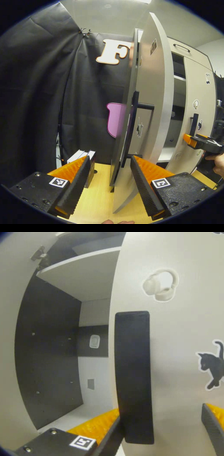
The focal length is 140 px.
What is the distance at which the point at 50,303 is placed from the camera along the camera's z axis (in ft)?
1.18

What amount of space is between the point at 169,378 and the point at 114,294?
12.3 cm

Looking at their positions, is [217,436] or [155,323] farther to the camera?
[155,323]

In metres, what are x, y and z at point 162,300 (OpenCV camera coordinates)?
(0.051, -0.053, 0.135)

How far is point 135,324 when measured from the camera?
0.11m

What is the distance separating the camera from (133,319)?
0.11 meters

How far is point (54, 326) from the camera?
38.4cm

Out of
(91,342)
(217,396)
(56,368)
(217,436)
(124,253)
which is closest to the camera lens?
(217,436)

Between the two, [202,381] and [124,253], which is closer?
[202,381]

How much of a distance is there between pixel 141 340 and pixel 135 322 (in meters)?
0.02

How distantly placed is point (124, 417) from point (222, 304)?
16.6cm

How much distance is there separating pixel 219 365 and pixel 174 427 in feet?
0.31

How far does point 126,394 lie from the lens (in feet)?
0.36

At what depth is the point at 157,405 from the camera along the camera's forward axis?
0.419ft

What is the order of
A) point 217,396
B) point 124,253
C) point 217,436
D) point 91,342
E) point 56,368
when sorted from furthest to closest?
point 91,342 > point 56,368 > point 124,253 > point 217,396 > point 217,436

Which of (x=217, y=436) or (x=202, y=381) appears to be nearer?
(x=217, y=436)

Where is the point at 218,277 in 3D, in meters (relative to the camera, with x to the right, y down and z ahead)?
(0.116, -0.095, 0.112)

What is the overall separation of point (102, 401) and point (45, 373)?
24.3 centimetres

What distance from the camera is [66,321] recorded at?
1.439 feet

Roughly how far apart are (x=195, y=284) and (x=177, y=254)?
61 millimetres

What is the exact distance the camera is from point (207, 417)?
0.09 m

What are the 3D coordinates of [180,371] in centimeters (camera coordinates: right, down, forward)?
(6.6, 3.1, 12.2)

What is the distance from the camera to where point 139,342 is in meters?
0.11
